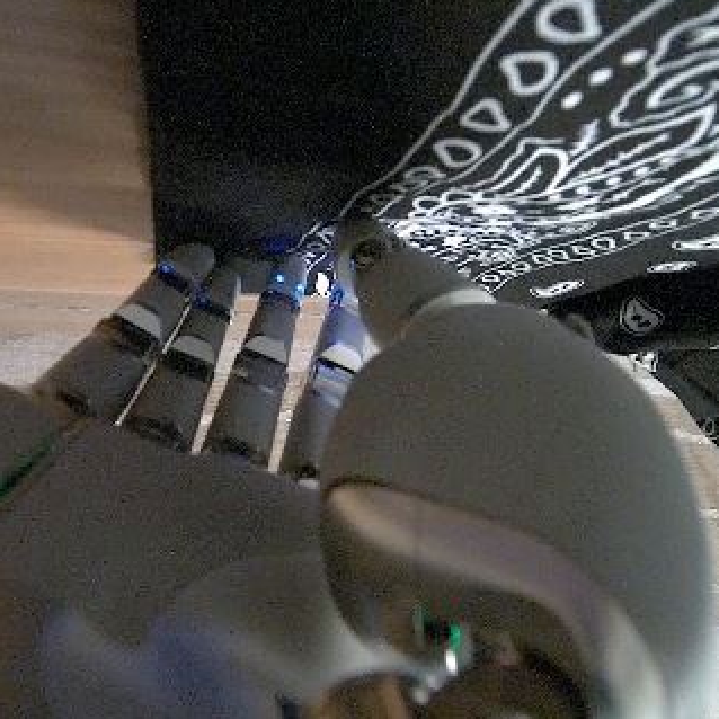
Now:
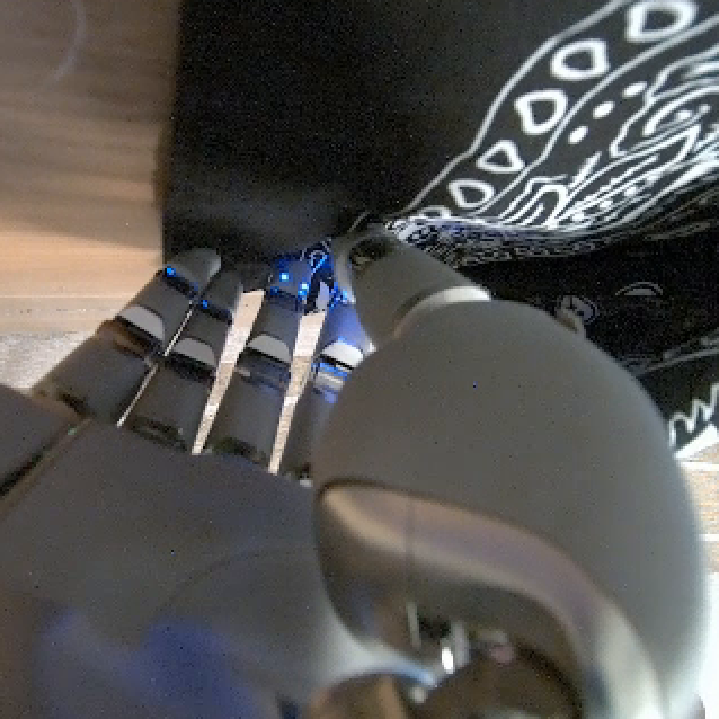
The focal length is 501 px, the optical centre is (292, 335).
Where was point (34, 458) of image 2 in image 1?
on the gripper
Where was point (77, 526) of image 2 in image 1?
on the gripper
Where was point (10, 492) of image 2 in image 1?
on the gripper
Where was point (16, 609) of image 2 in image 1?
on the gripper
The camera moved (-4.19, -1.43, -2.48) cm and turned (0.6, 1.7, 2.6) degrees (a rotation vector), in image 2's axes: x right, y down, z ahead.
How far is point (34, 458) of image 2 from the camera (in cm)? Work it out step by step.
Match in image 1: it moves with the camera, so can't triangulate
Depth ≈ 6.9 cm
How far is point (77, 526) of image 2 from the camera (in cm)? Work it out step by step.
Match in image 1: it moves with the camera, so can't triangulate
Depth ≈ 6.3 cm
